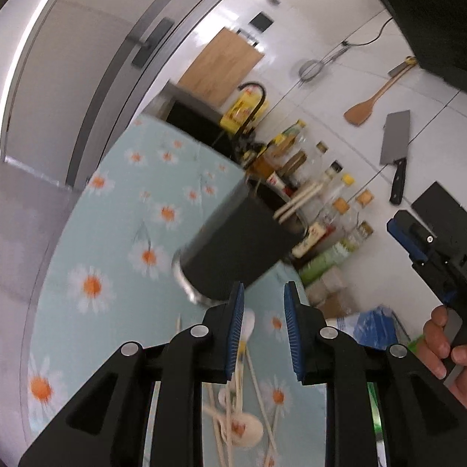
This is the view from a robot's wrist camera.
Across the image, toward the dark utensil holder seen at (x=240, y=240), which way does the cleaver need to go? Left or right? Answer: left
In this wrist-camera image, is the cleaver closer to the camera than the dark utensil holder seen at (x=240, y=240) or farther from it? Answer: farther
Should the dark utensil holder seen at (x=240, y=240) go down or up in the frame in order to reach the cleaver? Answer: up
